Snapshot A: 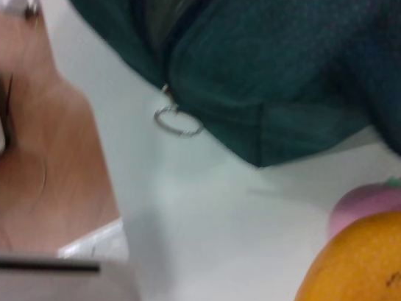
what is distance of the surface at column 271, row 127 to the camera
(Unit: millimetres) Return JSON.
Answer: {"estimate_mm": 263}
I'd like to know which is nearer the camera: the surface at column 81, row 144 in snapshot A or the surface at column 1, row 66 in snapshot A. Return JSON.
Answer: {"estimate": "surface at column 81, row 144 in snapshot A"}
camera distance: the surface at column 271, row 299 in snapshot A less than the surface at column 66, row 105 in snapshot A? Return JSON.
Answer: {"estimate": true}
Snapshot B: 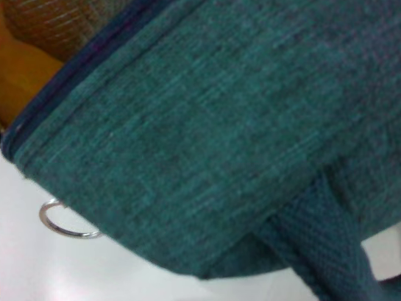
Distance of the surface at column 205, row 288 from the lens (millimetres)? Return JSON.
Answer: {"estimate_mm": 260}
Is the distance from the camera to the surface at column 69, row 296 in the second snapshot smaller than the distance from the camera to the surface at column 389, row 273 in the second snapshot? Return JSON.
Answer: {"estimate": false}
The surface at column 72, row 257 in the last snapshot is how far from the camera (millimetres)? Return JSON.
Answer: {"estimate_mm": 289}
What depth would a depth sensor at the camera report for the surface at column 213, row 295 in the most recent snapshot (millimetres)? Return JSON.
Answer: {"estimate_mm": 257}
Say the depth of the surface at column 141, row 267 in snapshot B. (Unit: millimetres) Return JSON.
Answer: {"estimate_mm": 274}
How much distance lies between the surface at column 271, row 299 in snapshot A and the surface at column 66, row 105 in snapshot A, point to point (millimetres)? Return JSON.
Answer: {"estimate_mm": 1192}
